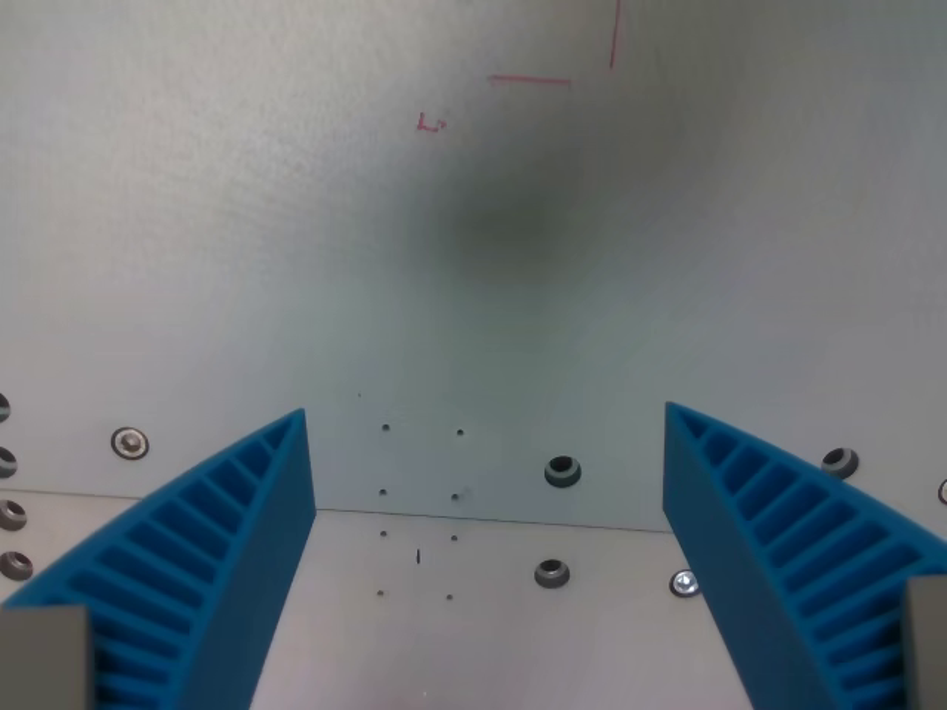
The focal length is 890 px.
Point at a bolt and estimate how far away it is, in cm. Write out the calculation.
Pixel: (841, 462)
Opposite edges: (821, 463), (858, 463)
Apparent size = 858 − 821 = 37 px
True size ≈ 1.4 cm
Distance from the camera = focal length × true size ÷ apparent size = 890 × 1.4 ÷ 37 = 33.7 cm
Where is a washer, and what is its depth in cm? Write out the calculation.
Pixel: (130, 441)
Opposite edges: (111, 443), (148, 443)
Apparent size = 148 − 111 = 37 px
True size ≈ 1.4 cm
Distance from the camera = focal length × true size ÷ apparent size = 890 × 1.4 ÷ 37 = 33.7 cm
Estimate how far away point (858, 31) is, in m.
0.284
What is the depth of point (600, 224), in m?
0.309
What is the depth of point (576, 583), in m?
0.370
